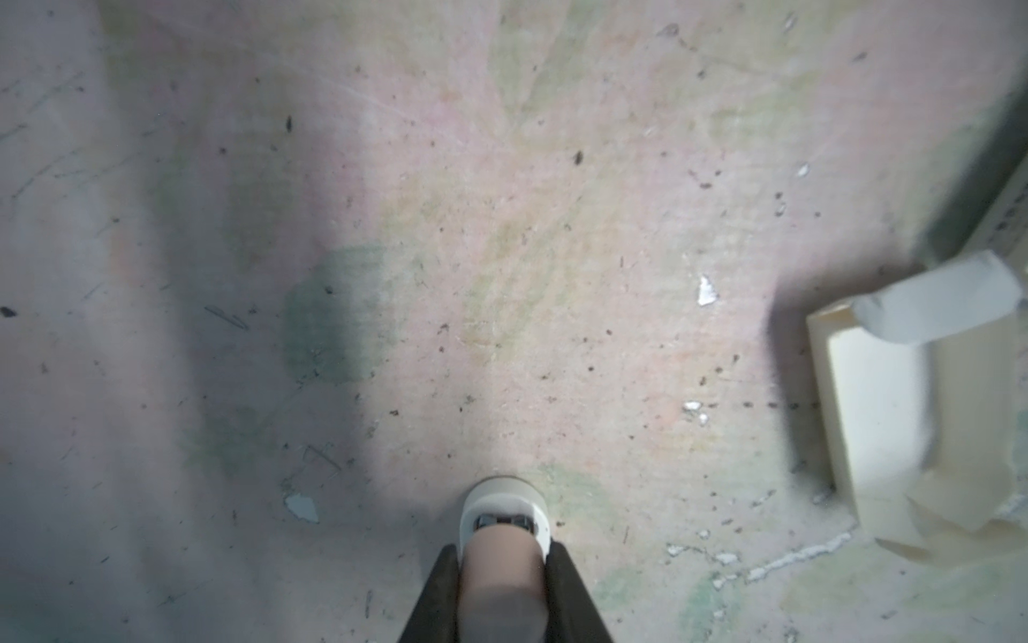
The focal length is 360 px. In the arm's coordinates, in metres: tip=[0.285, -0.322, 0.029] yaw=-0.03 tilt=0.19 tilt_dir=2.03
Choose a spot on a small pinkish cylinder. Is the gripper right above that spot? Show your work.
Small pinkish cylinder: at (501, 561)
Spot straight below the gripper: (496, 560)
Error right in the picture ≈ 0.002 m
Error up in the picture ≈ 0.009 m
Picture right, in the arm's axes = (cos(yaw), sin(yaw)) = (cos(-0.03), sin(-0.03)) = (1.000, -0.030)
Picture up, in the arm's axes = (-sin(yaw), cos(yaw)) = (0.030, 1.000)
Move = error right · picture right + error up · picture up = 0.002 · (1.000, -0.030) + 0.009 · (0.030, 1.000) = (0.002, 0.009) m
New position = tip + move = (0.285, -0.322) + (0.002, 0.009) = (0.287, -0.313) m
Length of the move = √(0.002² + 0.009²) = 0.009 m
Lined up (within 0.02 m)? 0.009 < 0.02, so yes
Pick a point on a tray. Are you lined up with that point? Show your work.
Tray: at (884, 411)
Spot straight below the gripper: (496, 560)
Error right in the picture ≈ 0.102 m
Error up in the picture ≈ 0.034 m
Picture right, in the arm's axes = (cos(yaw), sin(yaw)) = (cos(-0.03), sin(-0.03)) = (1.000, -0.030)
Picture up, in the arm's axes = (-sin(yaw), cos(yaw)) = (0.030, 1.000)
Move = error right · picture right + error up · picture up = 0.102 · (1.000, -0.030) + 0.034 · (0.030, 1.000) = (0.103, 0.031) m
New position = tip + move = (0.285, -0.322) + (0.103, 0.031) = (0.388, -0.291) m
Length of the move = √(0.103² + 0.031²) = 0.108 m
Lined up (within 0.02 m)? 0.108 ≥ 0.02, so no
